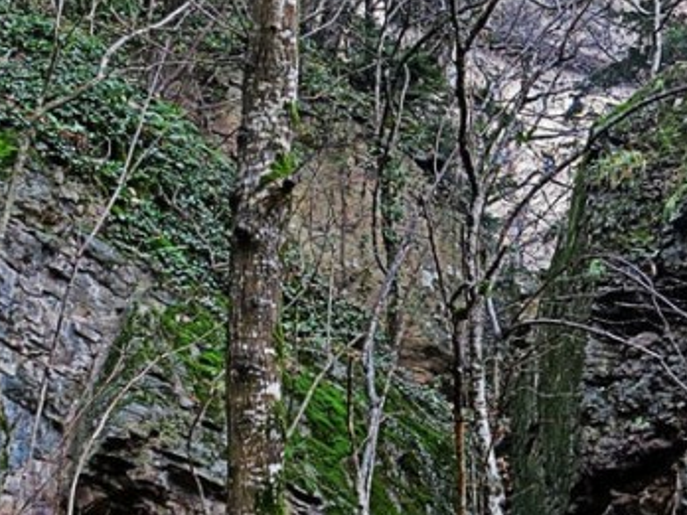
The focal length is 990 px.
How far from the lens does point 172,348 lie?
7.81m

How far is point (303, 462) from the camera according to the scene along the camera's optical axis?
24.8 ft

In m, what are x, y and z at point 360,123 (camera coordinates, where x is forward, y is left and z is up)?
(11.39, -0.22, 1.52)

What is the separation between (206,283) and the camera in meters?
8.76

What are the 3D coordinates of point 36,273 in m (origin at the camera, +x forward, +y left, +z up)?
(7.83, 2.24, -0.13)

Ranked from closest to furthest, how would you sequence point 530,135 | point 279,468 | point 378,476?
1. point 279,468
2. point 530,135
3. point 378,476

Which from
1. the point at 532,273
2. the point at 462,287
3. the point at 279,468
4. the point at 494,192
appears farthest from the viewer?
the point at 532,273

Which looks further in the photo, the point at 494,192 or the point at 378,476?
the point at 378,476

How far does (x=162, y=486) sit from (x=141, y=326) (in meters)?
1.35

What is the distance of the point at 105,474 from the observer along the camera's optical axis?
6.95m

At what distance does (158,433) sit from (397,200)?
2.50m

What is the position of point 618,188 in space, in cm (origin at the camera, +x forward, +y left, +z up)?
(704, -201, 51)

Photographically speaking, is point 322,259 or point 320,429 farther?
point 322,259

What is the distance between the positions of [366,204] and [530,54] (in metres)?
5.75

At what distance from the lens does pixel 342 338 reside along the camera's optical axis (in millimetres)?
8974

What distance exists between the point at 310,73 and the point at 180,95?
4.81 ft

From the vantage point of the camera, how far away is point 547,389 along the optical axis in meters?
7.52

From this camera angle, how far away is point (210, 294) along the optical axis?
8.71m

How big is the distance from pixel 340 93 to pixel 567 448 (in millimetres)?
5901

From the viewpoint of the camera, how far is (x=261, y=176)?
3.25 meters

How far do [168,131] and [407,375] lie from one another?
3.33 metres

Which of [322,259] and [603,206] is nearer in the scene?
[603,206]

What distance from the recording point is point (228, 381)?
10.3 ft
